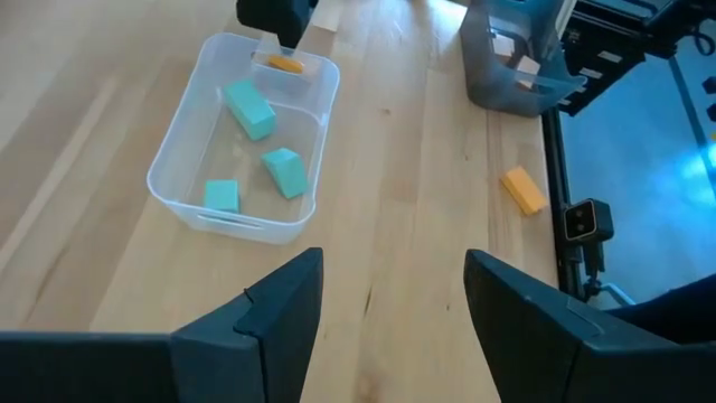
Where would the white plastic tub near (207,150) land, top or bottom, once the image is given a quarter-turn counterclockwise?
Answer:
bottom
Which way, left or right, should a helper shove the orange block near (518,183), as seen by the camera, so the gap between it and the gripper grows?
Answer:
right
